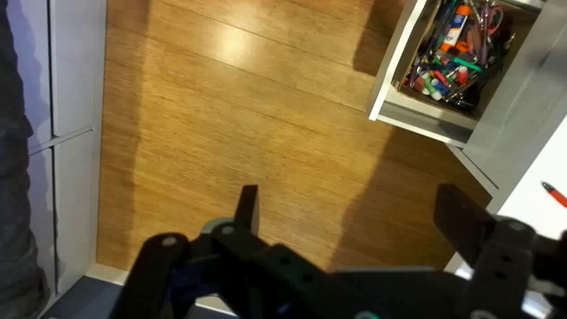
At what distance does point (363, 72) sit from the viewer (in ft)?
3.84

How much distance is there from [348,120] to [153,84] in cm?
78.3

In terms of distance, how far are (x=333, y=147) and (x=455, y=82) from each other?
0.59m

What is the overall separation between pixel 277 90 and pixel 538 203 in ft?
3.00

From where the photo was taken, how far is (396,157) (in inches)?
50.02

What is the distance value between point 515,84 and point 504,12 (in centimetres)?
17.9

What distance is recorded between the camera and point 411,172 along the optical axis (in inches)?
50.49

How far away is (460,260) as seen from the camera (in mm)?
598

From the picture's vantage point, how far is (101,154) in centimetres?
148.0

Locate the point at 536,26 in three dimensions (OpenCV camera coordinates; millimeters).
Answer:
(485, -255, 627)

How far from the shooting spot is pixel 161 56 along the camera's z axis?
1.26 meters

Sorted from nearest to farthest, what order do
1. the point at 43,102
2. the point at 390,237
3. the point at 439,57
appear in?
1. the point at 439,57
2. the point at 43,102
3. the point at 390,237

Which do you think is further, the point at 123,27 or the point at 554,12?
the point at 123,27

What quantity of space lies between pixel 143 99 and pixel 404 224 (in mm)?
1200

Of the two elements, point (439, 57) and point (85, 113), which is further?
point (85, 113)

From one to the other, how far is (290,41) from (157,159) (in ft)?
2.50

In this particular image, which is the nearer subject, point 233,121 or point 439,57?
point 439,57

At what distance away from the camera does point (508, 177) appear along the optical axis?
0.54m

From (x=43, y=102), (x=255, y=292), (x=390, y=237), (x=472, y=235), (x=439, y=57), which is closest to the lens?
(x=255, y=292)

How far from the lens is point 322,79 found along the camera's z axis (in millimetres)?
1207

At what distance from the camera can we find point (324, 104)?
1240 mm

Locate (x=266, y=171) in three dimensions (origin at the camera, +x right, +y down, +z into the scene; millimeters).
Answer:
(-72, 52, 1388)

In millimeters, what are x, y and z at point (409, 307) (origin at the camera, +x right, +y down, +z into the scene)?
(32, 37, 82)
